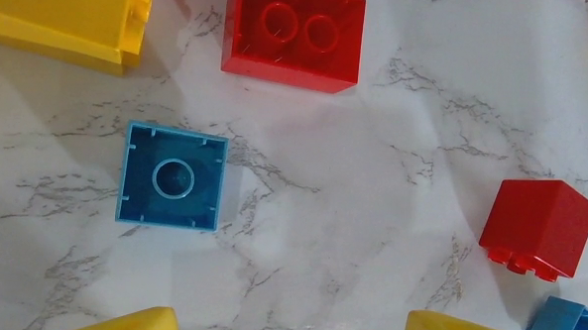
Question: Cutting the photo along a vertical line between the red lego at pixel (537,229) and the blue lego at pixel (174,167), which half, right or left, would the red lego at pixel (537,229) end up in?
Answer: right

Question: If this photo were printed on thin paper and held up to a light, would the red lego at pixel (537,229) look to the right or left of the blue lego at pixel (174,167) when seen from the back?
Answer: left

